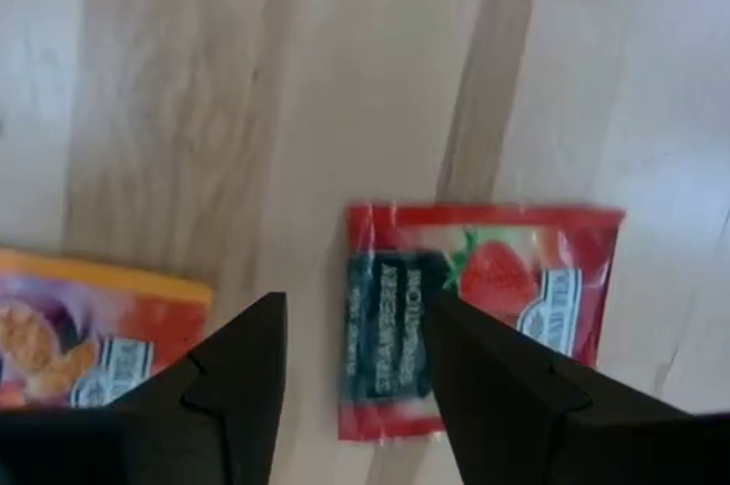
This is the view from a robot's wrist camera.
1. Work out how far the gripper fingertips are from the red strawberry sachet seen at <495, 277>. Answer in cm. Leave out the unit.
5.1
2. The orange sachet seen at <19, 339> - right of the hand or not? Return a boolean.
false
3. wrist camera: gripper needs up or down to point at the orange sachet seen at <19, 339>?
down
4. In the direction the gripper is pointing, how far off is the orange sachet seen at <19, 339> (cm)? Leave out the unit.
0.7
